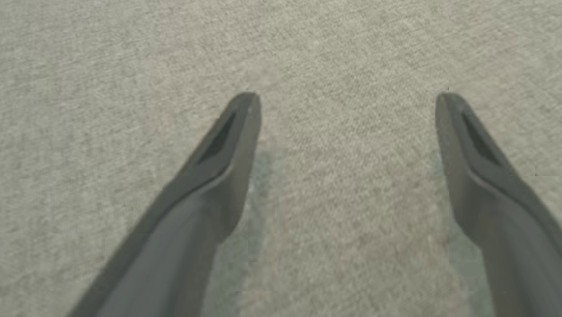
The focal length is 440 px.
<question>is the spot at pixel (x=368, y=112) behind the spot at pixel (x=197, y=11) depth-wise
A. No
B. Yes</question>
<answer>A</answer>
<question>Depth estimate for the spot at pixel (x=22, y=54), please.
A. 0.087 meters
B. 0.048 meters
C. 0.157 meters</question>
<answer>C</answer>
<question>Guess how far the spot at pixel (x=442, y=240) is from the lens.
A. 0.096 meters
B. 0.195 meters
C. 0.394 meters</question>
<answer>A</answer>
<question>Report the point-to-point distance between the spot at pixel (x=197, y=11) and the spot at pixel (x=164, y=251).
A. 0.858 meters
B. 0.229 meters
C. 0.443 meters
D. 0.119 meters</question>
<answer>D</answer>
